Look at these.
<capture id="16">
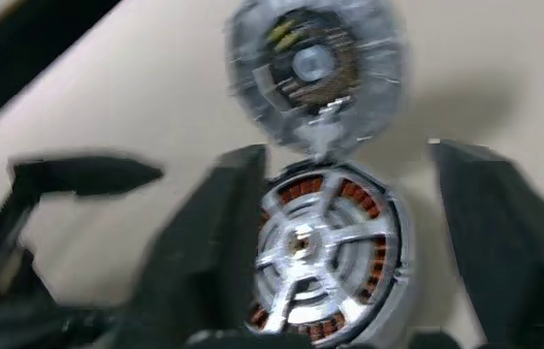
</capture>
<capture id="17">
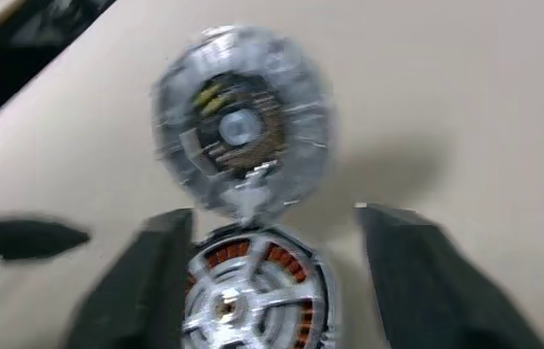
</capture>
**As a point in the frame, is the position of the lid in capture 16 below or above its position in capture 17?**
above

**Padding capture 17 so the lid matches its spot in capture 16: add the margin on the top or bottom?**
bottom

